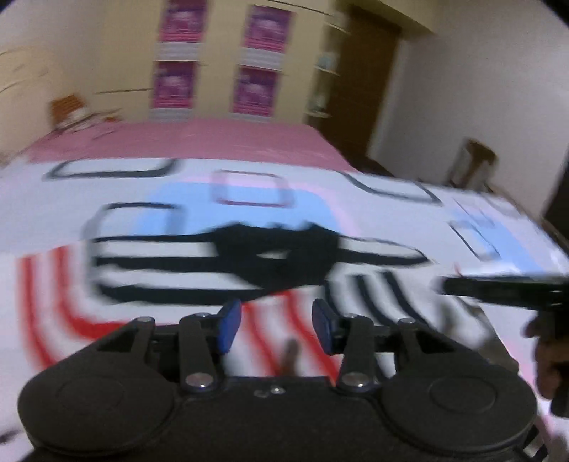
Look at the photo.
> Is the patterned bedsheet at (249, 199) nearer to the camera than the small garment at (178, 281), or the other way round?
the small garment
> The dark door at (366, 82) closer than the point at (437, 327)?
nope
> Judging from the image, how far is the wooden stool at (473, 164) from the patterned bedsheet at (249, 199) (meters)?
2.401 meters
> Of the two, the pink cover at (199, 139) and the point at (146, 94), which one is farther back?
the point at (146, 94)
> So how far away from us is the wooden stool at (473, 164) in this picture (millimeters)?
1839 millimeters
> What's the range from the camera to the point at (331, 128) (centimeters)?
294.8 centimeters
